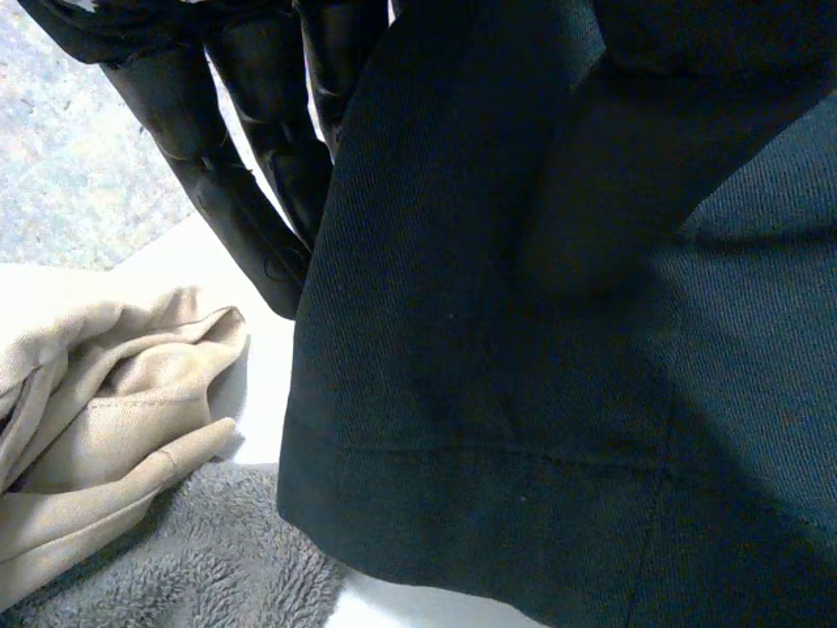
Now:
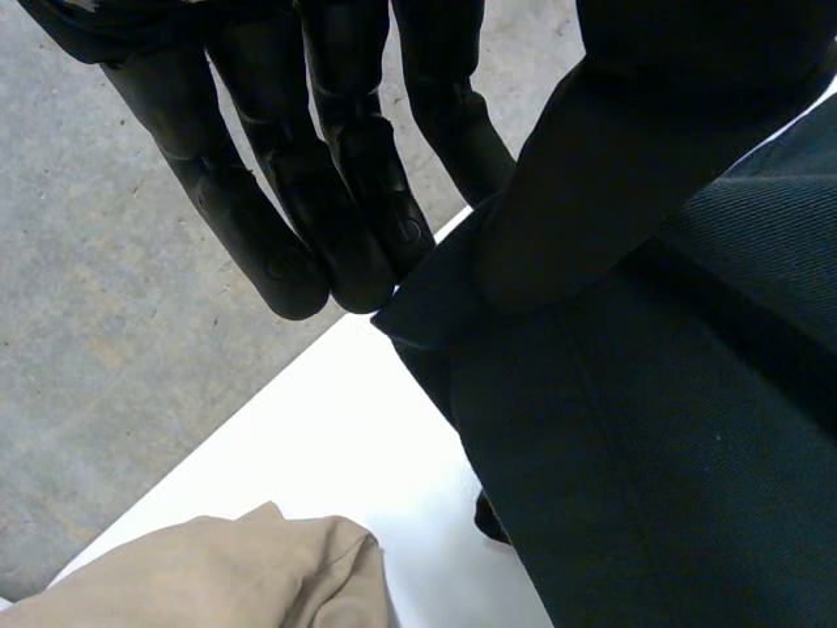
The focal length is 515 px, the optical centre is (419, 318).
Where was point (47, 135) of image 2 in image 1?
out of view
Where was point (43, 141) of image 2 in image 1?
out of view
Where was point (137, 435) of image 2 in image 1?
[49, 242]
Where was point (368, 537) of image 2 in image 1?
[232, 310]
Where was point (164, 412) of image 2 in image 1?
[79, 222]
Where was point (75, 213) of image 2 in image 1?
out of view
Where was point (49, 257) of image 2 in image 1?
out of view
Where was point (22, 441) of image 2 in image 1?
out of view
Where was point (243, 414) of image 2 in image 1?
[168, 236]
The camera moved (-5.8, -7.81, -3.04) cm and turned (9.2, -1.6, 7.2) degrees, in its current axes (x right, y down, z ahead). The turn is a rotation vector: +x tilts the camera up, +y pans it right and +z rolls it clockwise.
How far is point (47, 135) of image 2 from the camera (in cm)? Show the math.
Match in image 1: out of view, so can't triangulate
Depth ≈ 49.2 cm
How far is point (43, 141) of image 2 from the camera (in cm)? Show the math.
Match in image 1: out of view, so can't triangulate
Depth ≈ 49.1 cm
